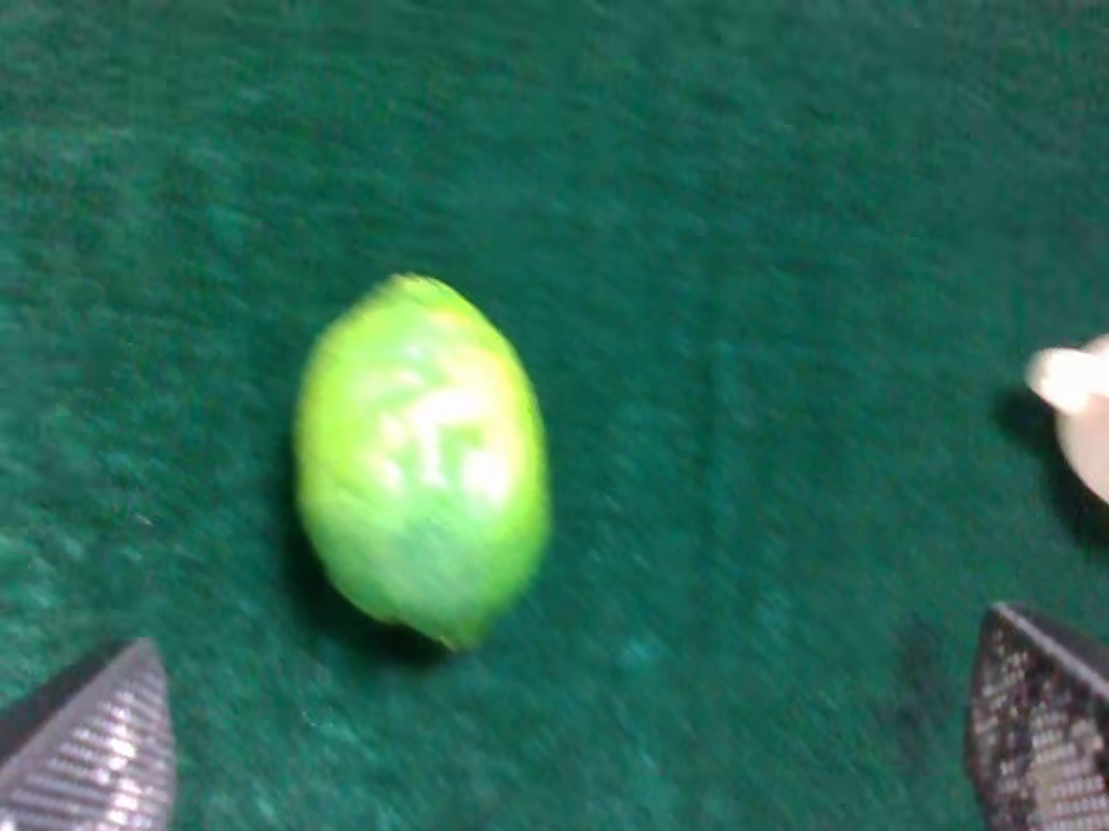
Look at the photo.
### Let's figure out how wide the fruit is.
5.8 cm.

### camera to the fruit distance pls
22.8 cm.

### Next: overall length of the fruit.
8.4 cm.

